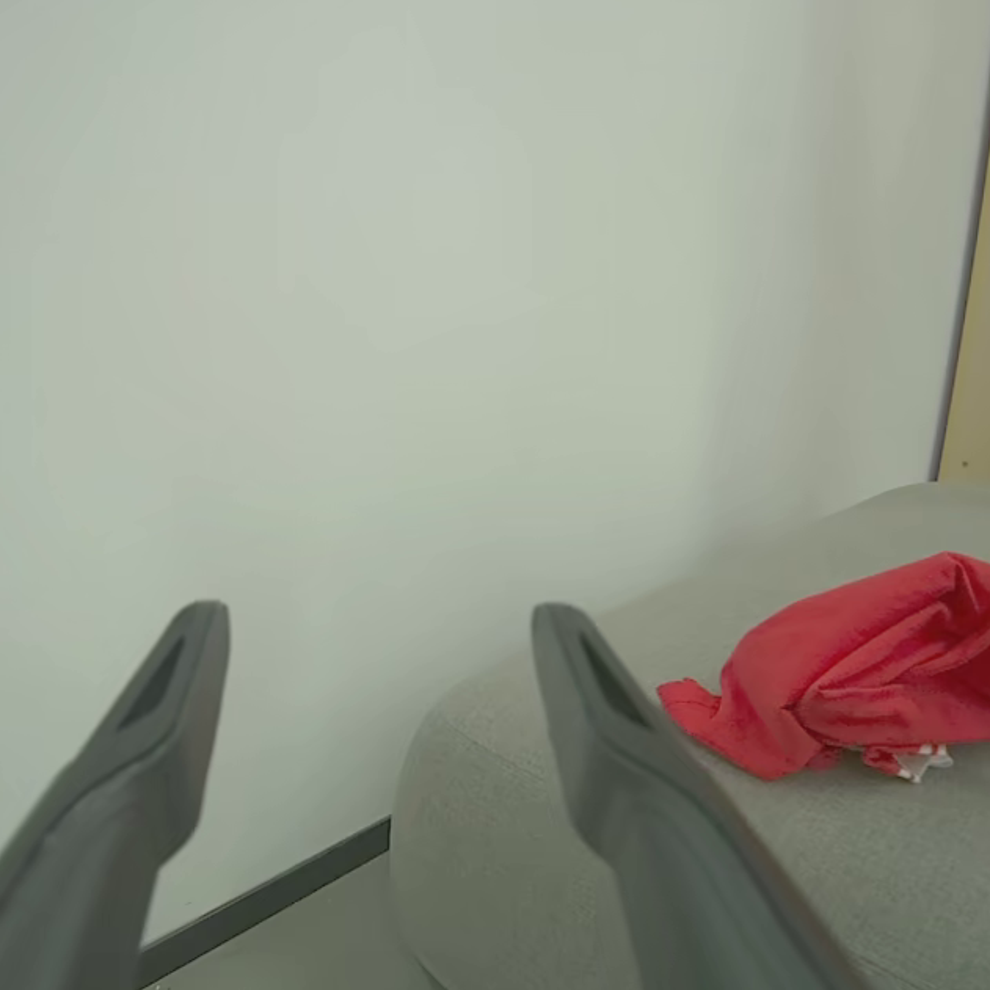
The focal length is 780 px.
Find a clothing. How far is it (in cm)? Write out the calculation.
Location: (874, 664)
Edges: (831, 590), (890, 773)
Apparent span = √((890 - 831)² + (773 - 590)²) = 192 px
Actual span ≈ 11.3 cm
Distance from the camera = focal length · actual span / apparent span = 780 · 11.3 / 192 = 45.9 cm
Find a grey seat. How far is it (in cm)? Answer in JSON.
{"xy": [960, 884], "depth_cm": 39.7}
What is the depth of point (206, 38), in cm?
66.3
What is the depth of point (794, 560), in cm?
85.1
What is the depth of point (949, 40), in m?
1.317
